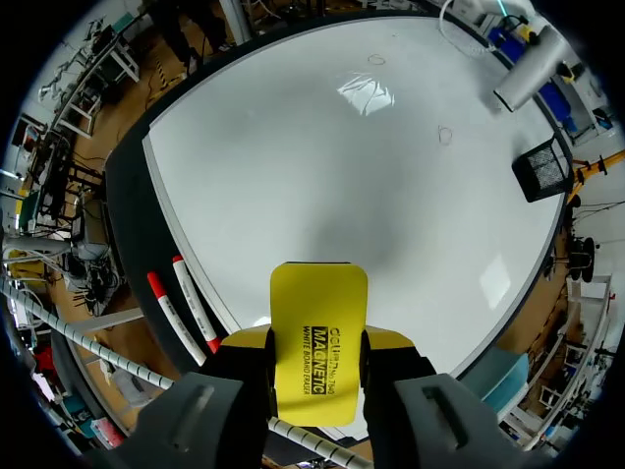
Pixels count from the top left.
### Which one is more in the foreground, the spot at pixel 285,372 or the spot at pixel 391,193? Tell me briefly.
The spot at pixel 285,372, it seems.

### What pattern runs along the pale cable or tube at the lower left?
Dark spiral stripes

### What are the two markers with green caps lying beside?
The two markers lying beside the whiteboard have red caps, not green ones.

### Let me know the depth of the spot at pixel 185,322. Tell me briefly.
Close to 207 millimeters.

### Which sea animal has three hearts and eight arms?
An octopus has three hearts and eight arms.

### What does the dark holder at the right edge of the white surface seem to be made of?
It seems to be made of black metal mesh.

